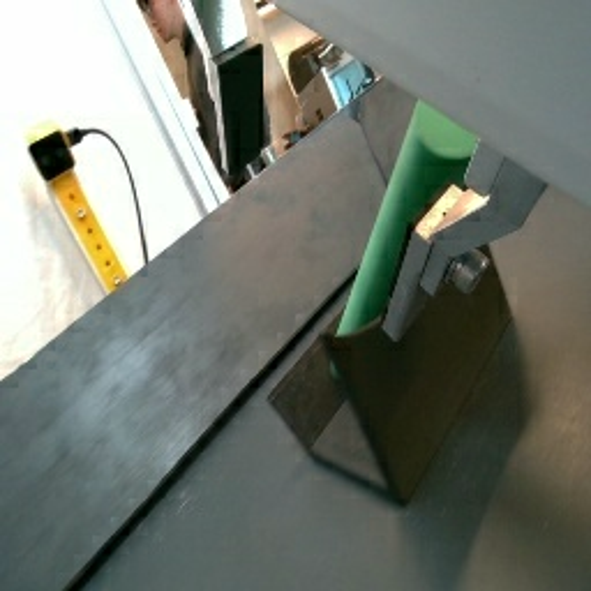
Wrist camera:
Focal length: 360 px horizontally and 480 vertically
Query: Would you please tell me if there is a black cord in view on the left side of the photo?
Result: Yes, there is a black cord on the left side.
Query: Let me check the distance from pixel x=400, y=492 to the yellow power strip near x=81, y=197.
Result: 49.1 centimeters
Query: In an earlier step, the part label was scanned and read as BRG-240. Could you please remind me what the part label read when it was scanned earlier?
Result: BRG-240
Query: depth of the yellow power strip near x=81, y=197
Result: 48.6 centimeters
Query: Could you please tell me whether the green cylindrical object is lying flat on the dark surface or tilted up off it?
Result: It is tilted up off the surface.
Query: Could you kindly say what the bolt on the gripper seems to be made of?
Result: It seems to be made of metal.
